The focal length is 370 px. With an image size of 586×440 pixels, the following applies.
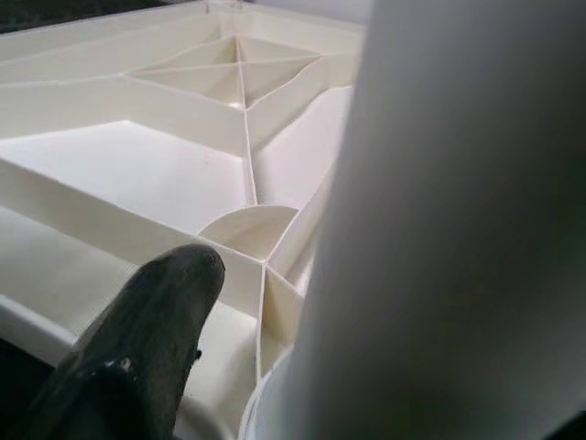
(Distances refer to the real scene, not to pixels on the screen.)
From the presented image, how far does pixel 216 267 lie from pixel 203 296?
10 millimetres

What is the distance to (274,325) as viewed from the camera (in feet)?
0.41

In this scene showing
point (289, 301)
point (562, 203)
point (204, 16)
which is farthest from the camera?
point (204, 16)

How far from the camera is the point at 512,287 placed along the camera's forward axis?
62 mm

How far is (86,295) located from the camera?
0.14 m

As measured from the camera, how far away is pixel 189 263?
0.08 metres

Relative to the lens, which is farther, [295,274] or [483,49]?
[295,274]

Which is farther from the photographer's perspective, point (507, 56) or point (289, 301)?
point (289, 301)

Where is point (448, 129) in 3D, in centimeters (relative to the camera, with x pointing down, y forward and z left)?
(-1.5, 6.5, -2.7)

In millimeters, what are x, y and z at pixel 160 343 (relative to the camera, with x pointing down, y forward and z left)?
(22, 63, 22)

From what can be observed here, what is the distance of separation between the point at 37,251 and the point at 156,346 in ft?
0.40

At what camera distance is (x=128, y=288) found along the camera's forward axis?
0.07 metres

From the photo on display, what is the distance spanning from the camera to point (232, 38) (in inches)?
14.96

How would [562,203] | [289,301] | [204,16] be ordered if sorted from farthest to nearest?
1. [204,16]
2. [289,301]
3. [562,203]

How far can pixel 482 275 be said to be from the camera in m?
0.06

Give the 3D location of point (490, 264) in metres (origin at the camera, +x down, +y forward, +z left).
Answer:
(0.008, 0.062, -0.033)

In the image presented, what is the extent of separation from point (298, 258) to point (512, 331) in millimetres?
96

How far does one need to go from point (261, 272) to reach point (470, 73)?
8.1cm

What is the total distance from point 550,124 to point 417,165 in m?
0.02

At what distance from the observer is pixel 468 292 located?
0.07 metres

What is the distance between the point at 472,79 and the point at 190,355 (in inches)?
3.02

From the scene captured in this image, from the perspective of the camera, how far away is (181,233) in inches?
5.17

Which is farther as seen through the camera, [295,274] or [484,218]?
[295,274]
